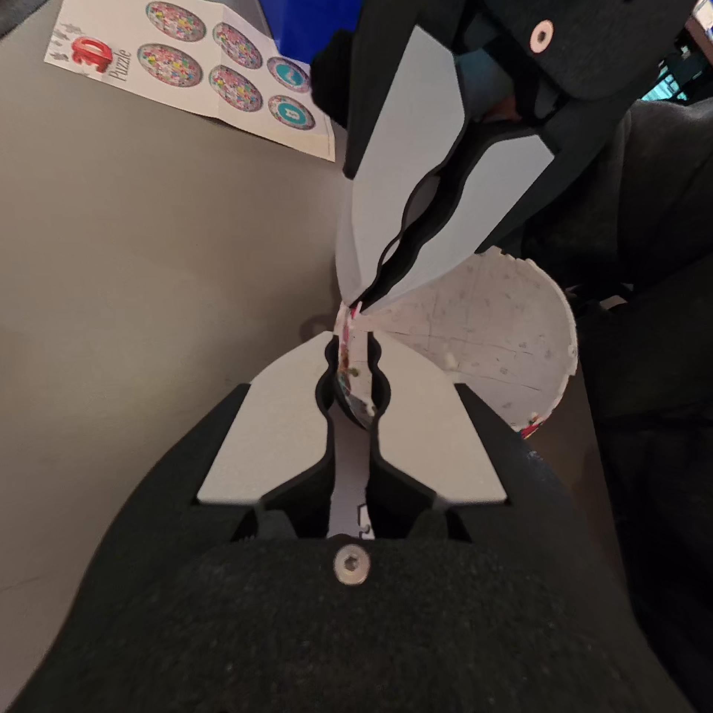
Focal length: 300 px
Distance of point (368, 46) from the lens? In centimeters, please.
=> roughly 8.1 centimeters
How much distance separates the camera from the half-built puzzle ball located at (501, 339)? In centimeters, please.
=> roughly 16.9 centimeters
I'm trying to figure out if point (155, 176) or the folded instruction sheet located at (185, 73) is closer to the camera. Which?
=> point (155, 176)
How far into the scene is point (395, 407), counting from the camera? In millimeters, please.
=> roughly 85 millimeters
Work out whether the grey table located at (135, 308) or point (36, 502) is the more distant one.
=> the grey table located at (135, 308)
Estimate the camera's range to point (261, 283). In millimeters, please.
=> roughly 219 millimeters
